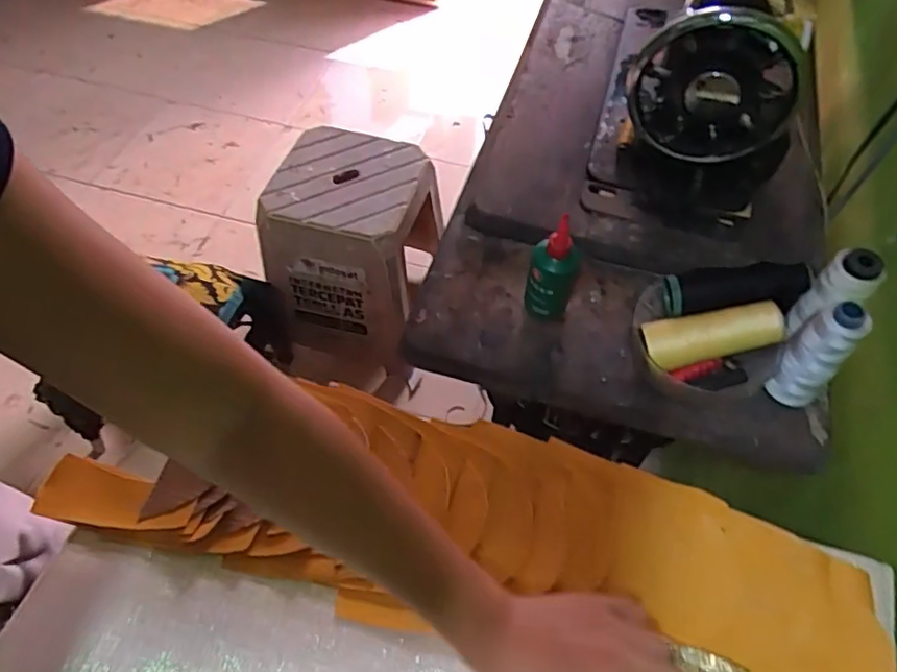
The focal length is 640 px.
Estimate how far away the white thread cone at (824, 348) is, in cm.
51.9
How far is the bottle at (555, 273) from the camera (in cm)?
58.3
